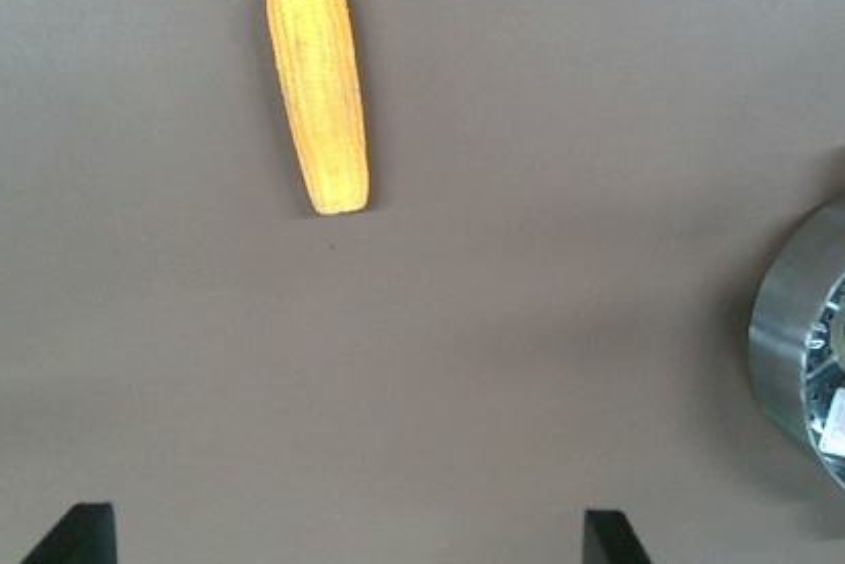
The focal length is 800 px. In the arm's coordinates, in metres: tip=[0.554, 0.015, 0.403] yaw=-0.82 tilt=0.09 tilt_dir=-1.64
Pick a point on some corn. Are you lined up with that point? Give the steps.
Corn: at (306, 1)
Going straight down, the gripper lands at: (354, 221)
Gap right in the picture ≈ -0.027 m
Gap up in the picture ≈ 0.146 m
Picture right, in the arm's axes = (cos(yaw), sin(yaw)) = (cos(-0.82), sin(-0.82)) = (0.682, -0.731)
Picture up, in the arm's axes = (-sin(yaw), cos(yaw)) = (0.731, 0.682)
Move = gap right × picture right + gap up × picture up = -0.027 × (0.682, -0.731) + 0.146 × (0.731, 0.682) = (0.088, 0.119) m
New position = tip + move = (0.554, 0.015) + (0.088, 0.119) = (0.642, 0.134) m
Distance to move = √(0.088² + 0.119²) = 0.148 m
Lined up (within 0.02 m)? 0.148 ≥ 0.02, so no
